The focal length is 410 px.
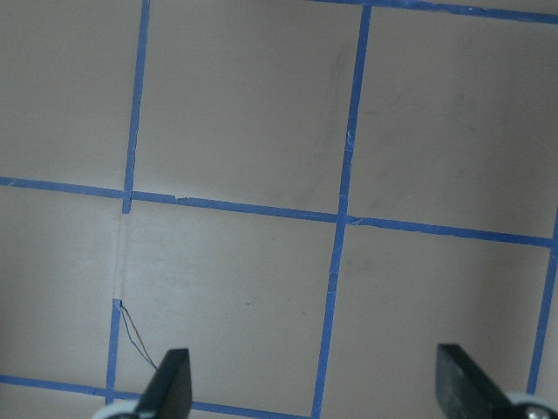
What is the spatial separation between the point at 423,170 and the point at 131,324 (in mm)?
378

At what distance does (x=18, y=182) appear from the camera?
47.1 cm

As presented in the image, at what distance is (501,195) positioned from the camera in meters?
0.446

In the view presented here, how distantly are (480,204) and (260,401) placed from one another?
0.337 metres

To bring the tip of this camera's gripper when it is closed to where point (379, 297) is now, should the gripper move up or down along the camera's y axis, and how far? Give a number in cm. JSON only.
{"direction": "down", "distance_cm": 4.2}

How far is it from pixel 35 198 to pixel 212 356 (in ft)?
0.907

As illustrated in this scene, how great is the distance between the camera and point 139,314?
1.559 ft

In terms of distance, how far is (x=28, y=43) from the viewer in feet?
1.503

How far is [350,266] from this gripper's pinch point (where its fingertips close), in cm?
30.7

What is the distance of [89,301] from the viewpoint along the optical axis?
0.477 metres

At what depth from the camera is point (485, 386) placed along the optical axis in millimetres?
115

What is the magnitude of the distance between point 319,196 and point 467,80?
8.00 inches

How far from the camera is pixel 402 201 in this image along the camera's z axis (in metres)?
0.452

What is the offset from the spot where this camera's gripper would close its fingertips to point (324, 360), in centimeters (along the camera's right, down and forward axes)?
(3.9, 11.6, 30.8)

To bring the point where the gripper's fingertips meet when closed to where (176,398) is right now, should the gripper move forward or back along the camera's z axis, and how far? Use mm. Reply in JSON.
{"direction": "back", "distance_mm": 34}

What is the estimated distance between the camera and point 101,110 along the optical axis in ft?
1.509

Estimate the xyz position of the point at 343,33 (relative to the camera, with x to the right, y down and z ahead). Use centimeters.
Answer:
(6.9, -19.1, 44.1)

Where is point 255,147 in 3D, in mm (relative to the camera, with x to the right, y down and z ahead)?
(-29, -70, 455)

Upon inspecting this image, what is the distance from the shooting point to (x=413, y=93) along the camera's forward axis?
17.43 inches

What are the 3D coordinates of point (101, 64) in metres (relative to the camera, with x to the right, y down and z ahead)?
(-0.202, -0.164, 0.456)

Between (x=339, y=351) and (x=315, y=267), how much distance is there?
0.101 metres

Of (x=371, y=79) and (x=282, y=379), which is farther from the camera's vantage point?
(x=282, y=379)

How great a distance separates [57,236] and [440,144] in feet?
1.474
